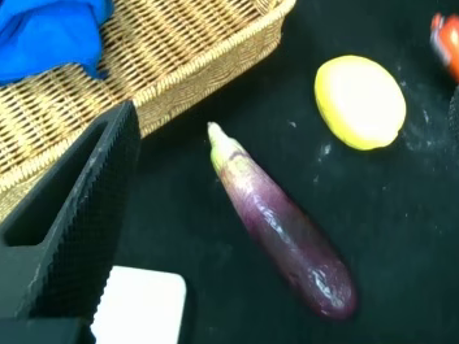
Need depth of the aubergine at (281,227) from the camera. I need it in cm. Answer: Maybe 29.6 cm.
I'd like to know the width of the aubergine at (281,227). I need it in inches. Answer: That'd be about 1.5 in.
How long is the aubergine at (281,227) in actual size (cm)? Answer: It comes to about 16.3 cm.
